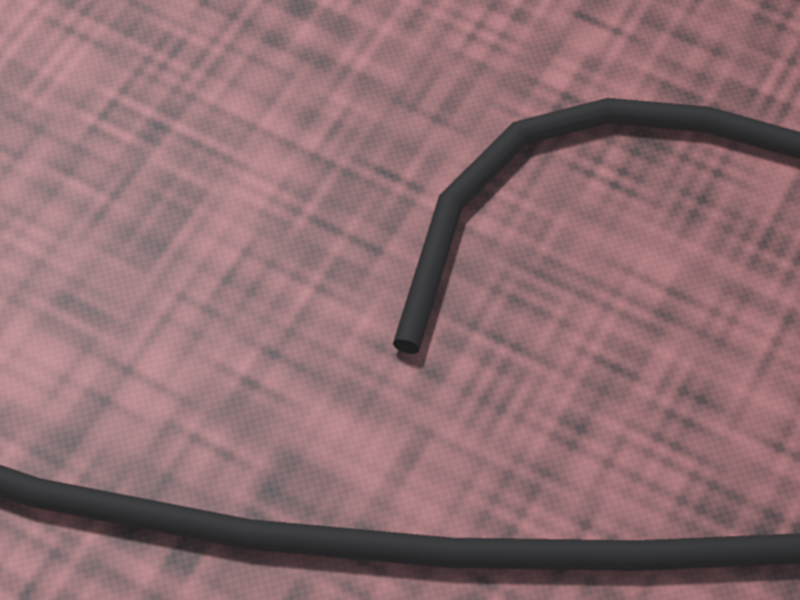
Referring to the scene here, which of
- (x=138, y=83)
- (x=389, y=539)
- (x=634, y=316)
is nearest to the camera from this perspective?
(x=389, y=539)

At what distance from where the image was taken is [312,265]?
1.350ft

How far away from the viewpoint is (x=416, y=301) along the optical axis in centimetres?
40.0

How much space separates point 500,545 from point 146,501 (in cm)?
7.4

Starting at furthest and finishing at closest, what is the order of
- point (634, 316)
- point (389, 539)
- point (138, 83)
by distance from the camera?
1. point (138, 83)
2. point (634, 316)
3. point (389, 539)

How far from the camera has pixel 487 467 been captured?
0.387 metres

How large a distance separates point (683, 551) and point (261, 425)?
9.4cm

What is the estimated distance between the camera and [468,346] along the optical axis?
0.402 m

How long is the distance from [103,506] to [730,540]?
130 mm

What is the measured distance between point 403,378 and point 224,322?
0.042 meters

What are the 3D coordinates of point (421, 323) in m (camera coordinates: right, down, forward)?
(0.005, 0.005, 0.398)

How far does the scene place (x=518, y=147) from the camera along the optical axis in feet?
1.388

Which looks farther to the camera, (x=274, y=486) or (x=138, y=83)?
(x=138, y=83)

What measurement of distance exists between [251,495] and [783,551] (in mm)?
112

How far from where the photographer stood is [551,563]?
37.1cm

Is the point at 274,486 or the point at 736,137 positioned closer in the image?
the point at 274,486

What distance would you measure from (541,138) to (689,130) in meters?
0.036

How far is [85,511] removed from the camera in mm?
376

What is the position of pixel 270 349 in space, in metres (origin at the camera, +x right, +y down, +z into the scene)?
(-0.029, 0.011, 0.401)

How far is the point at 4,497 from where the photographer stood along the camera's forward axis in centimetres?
37.9

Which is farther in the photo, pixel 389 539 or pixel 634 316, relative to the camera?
pixel 634 316

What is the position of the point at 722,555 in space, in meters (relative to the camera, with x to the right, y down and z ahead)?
(0.066, 0.053, 0.371)

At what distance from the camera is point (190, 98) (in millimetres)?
435
